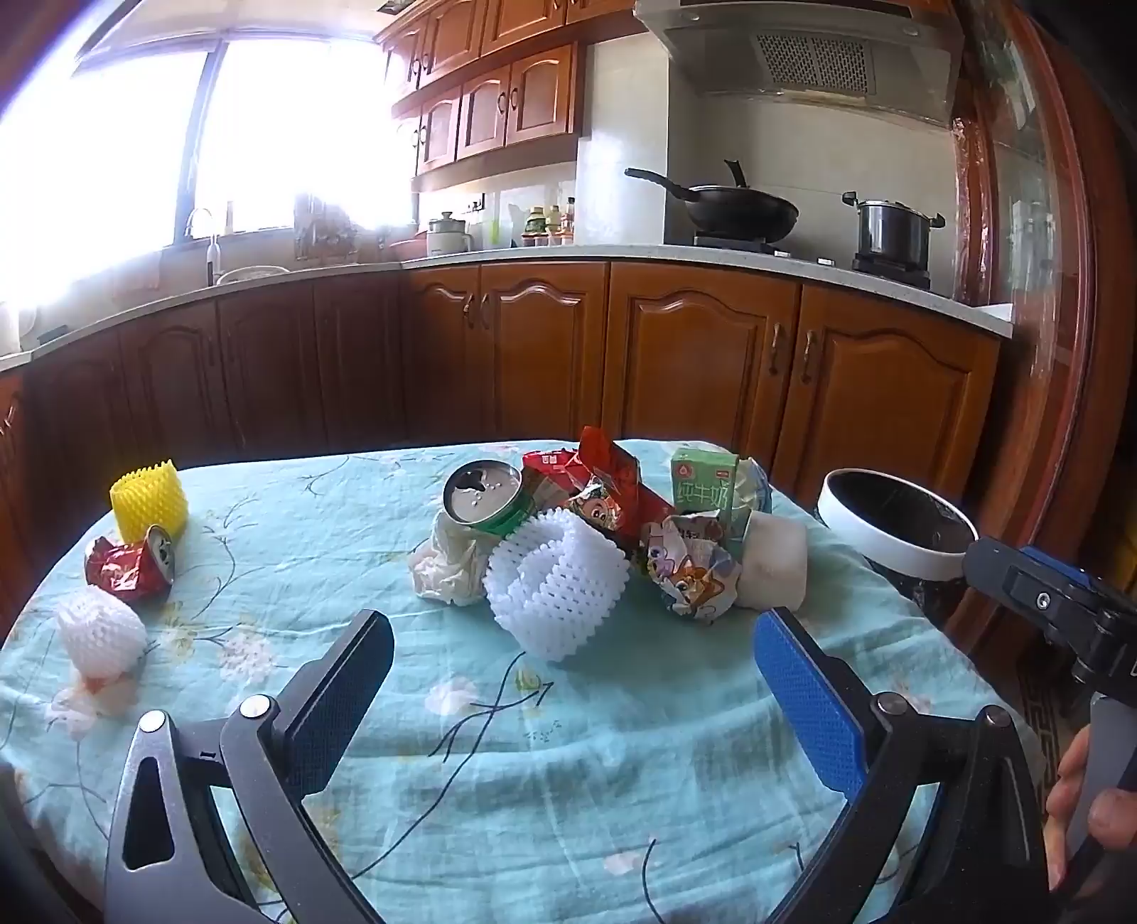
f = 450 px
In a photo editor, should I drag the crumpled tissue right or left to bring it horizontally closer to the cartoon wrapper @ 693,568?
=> right
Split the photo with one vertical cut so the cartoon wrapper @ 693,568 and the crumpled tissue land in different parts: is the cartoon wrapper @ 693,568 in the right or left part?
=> right
